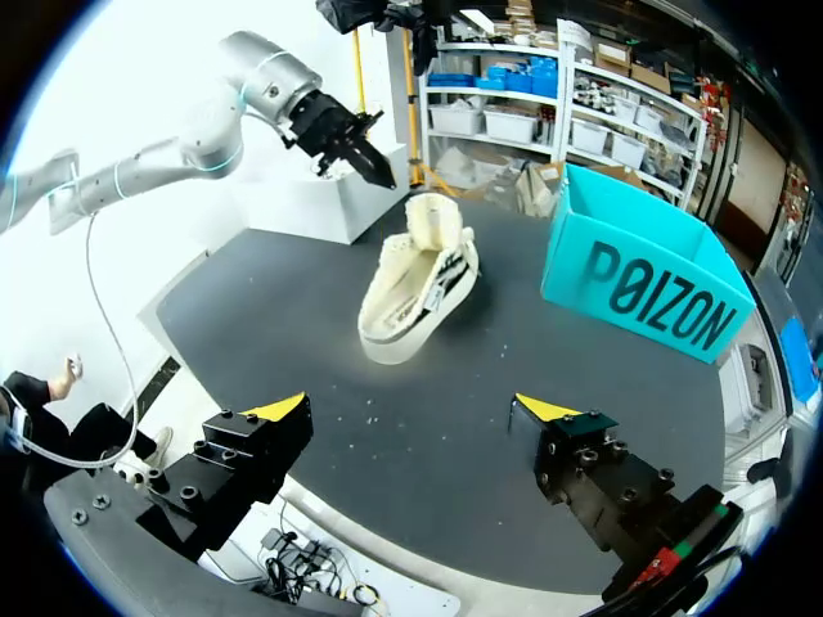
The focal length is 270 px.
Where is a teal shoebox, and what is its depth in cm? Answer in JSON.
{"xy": [633, 262], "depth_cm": 27.1}
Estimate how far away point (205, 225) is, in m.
1.151
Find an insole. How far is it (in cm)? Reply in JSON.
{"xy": [395, 305], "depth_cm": 37.2}
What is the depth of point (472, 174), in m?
2.278
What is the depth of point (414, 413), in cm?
28.8
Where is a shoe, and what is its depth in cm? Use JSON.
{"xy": [444, 273], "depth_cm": 34.4}
